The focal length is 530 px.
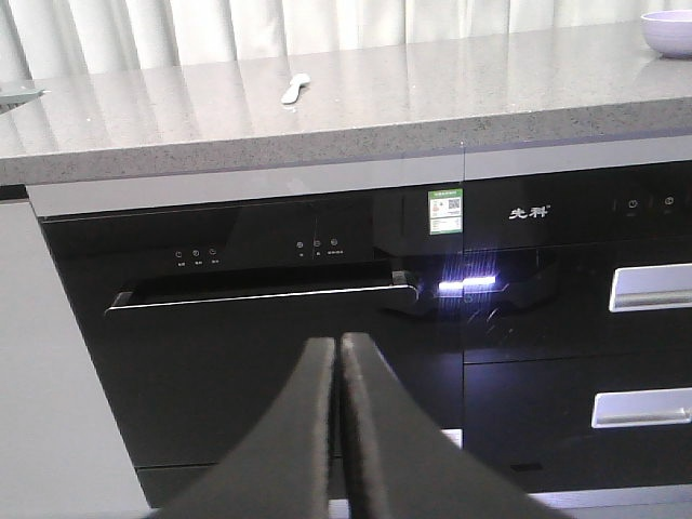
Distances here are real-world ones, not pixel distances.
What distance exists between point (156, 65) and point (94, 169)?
2.202 ft

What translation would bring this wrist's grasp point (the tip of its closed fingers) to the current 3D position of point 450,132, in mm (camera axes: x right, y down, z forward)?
(147, -160, 550)

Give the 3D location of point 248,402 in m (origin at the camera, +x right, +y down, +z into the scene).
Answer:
(-0.139, 0.277, 0.896)

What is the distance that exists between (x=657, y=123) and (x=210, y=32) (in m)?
0.954

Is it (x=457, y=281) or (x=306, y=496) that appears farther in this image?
(x=457, y=281)

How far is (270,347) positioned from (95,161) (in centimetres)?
37.1

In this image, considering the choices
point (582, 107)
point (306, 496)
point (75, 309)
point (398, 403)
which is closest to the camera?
point (306, 496)

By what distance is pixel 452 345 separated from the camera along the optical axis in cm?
84.2

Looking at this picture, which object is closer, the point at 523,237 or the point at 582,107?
the point at 582,107

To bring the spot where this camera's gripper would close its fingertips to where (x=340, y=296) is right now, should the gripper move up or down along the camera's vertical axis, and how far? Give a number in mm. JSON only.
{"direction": "down", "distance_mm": 57}

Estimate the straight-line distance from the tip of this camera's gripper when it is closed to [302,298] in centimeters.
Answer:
66.2

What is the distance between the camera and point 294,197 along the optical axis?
729mm

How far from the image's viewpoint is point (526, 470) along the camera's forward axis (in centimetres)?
97.2

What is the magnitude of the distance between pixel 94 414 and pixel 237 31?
2.808ft

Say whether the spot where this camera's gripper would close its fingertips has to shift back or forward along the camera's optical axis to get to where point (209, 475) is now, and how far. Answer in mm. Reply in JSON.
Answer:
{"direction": "back", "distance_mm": 53}

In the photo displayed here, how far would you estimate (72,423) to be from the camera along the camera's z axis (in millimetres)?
921

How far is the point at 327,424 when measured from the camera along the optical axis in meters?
0.085

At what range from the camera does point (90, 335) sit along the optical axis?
835 millimetres

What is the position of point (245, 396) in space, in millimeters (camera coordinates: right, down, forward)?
(-142, 264, 890)

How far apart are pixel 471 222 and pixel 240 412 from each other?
498mm

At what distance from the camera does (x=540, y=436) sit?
93.6cm

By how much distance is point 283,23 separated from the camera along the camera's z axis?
1230 mm

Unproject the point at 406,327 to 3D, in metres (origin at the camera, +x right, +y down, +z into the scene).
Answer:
(0.114, 0.139, 0.826)

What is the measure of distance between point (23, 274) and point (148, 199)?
0.757 ft

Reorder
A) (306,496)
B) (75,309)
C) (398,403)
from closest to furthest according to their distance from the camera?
(306,496)
(398,403)
(75,309)

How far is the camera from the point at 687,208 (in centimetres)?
71.9

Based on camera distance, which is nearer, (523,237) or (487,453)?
(523,237)
